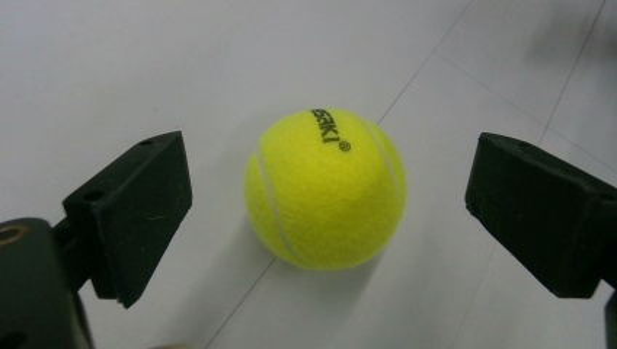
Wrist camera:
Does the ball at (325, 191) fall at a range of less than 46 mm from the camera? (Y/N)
N
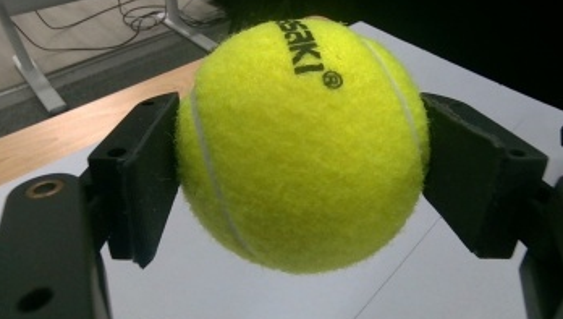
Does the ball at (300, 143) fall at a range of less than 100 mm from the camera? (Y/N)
Y
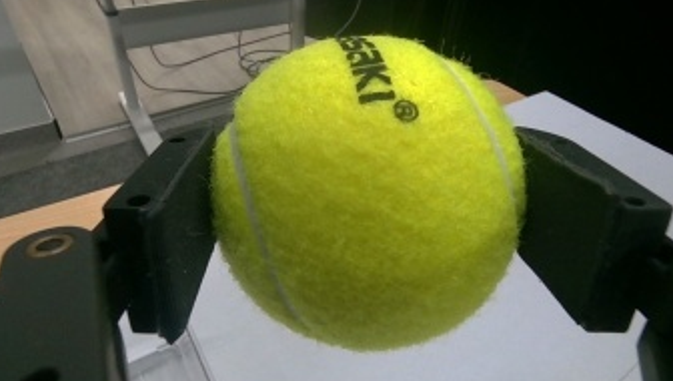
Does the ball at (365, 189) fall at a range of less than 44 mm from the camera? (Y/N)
N
